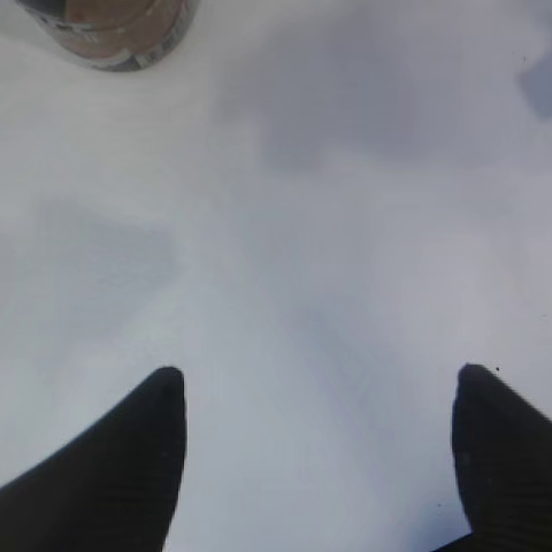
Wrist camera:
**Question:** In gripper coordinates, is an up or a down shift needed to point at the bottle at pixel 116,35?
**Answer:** up

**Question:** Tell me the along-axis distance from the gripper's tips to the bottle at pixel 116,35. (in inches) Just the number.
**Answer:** 4.4

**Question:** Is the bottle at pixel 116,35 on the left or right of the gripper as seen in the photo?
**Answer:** left

